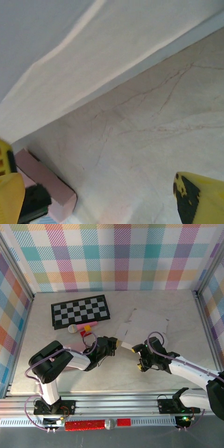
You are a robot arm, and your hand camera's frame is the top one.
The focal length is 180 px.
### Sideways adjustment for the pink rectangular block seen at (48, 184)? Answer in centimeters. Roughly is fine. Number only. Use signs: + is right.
-8

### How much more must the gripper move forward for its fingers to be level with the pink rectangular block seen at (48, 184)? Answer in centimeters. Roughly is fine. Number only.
17

